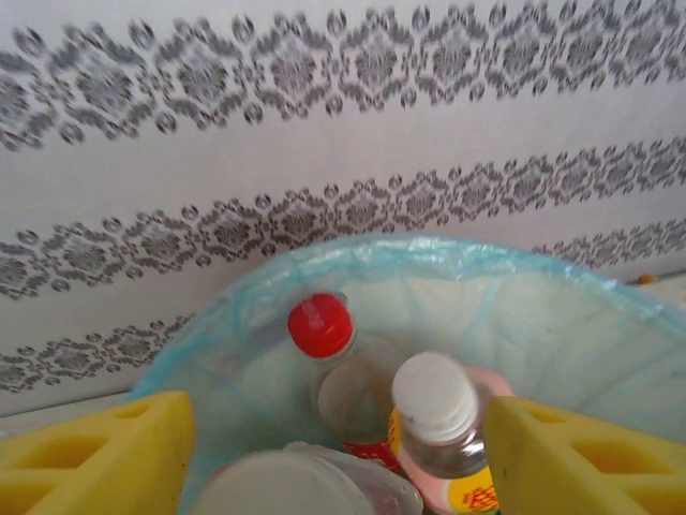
Depth-wise, which is further back, the spot at pixel 169,151 or the spot at pixel 253,238? Tell me briefly. -> Probably the spot at pixel 253,238.
Depth-wise, which is further back, the spot at pixel 147,136 or the spot at pixel 341,190? Tell me briefly. -> Probably the spot at pixel 341,190.
Depth-wise, which is further back, the spot at pixel 518,376 or the spot at pixel 303,305? Tell me briefly. -> Probably the spot at pixel 518,376.
From where this photo was taken, how far away is the spot at pixel 205,38? Tell me briefly. -> Estimated at 0.257 meters.
